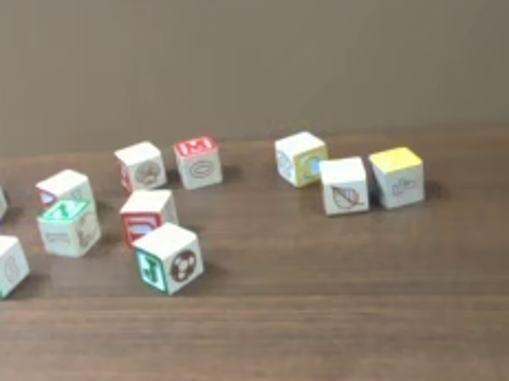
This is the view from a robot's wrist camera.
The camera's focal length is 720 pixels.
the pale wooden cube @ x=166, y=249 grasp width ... 0.043 metres
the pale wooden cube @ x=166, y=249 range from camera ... 0.442 metres
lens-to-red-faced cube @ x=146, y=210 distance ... 0.489 metres
